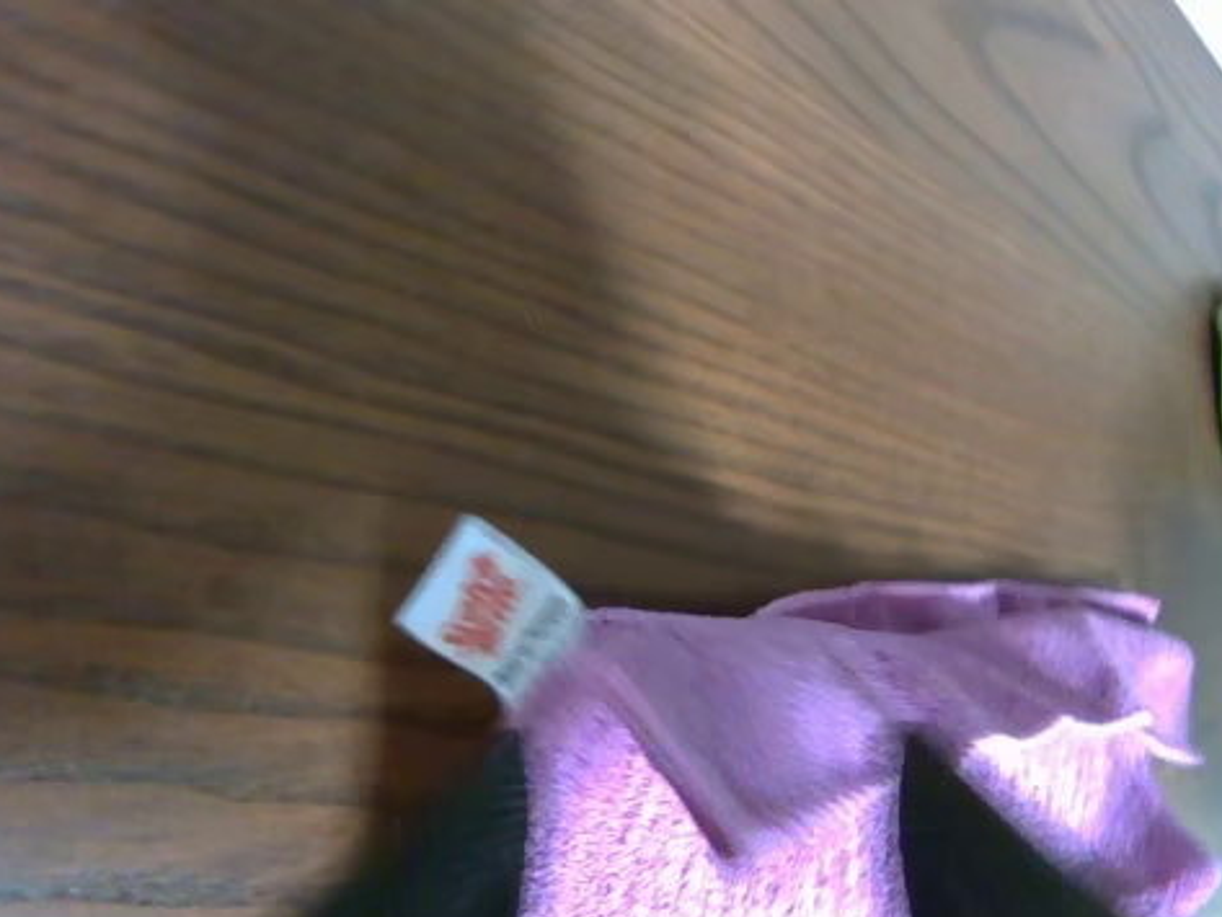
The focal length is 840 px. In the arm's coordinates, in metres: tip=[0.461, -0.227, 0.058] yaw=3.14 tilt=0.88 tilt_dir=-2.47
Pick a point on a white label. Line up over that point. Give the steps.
White label: at (492, 608)
Spot straight below the gripper: (432, 677)
Offset right in the image ≈ 0.010 m
Offset up in the image ≈ 0.010 m
Image right, in the arm's axes = (cos(yaw), sin(yaw)) = (cos(3.14), sin(3.14)) = (-1.000, 0.002)
Image up, in the arm's axes = (-sin(yaw), cos(yaw)) = (-0.002, -1.000)
Move = offset right * image right + offset up * image up = 0.010 * (-1.000, 0.002) + 0.010 * (-0.002, -1.000) = (-0.010, -0.010) m
New position = tip + move = (0.461, -0.227) + (-0.010, -0.010) = (0.451, -0.237) m
Length of the move = sqrt((-0.010)^2 + (-0.010)^2) = 0.014 m
Already lined up (within 0.02 m)? 0.014 < 0.02, so yes
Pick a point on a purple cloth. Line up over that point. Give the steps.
Purple cloth: at (716, 727)
Spot straight below the gripper: (432, 677)
Offset right in the image ≈ 0.044 m
Offset up in the image ≈ -0.012 m
Image right, in the arm's axes = (cos(yaw), sin(yaw)) = (cos(3.14), sin(3.14)) = (-1.000, 0.002)
Image up, in the arm's axes = (-sin(yaw), cos(yaw)) = (-0.002, -1.000)
Move = offset right * image right + offset up * image up = 0.044 * (-1.000, 0.002) + (-0.012) * (-0.002, -1.000) = (-0.044, 0.012) m
New position = tip + move = (0.461, -0.227) + (-0.044, 0.012) = (0.417, -0.215) m
Length of the move = sqrt((-0.044)^2 + 0.012^2) = 0.046 m
Already lined up (within 0.02 m)? 0.046 >= 0.02, so no
